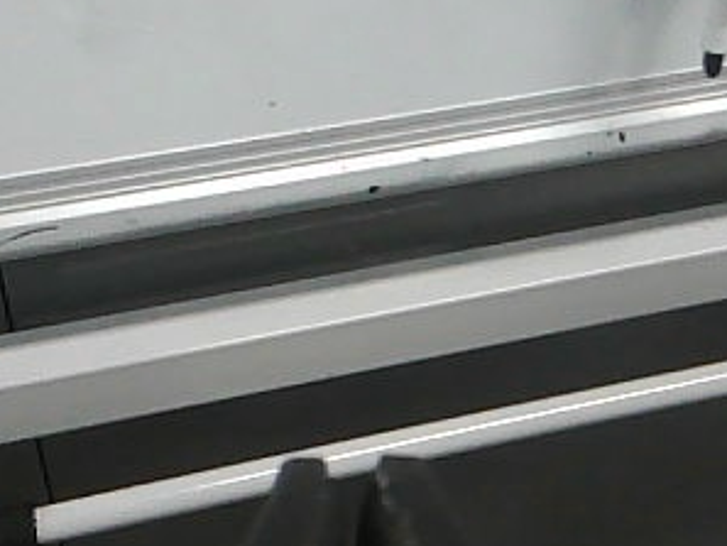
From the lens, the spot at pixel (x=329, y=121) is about 0.28 meters away.
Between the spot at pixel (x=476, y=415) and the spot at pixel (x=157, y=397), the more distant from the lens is the spot at pixel (x=476, y=415).
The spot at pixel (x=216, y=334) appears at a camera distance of 0.30 meters.
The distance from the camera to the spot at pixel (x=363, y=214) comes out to 0.30 meters.
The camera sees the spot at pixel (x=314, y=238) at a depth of 0.30 meters.
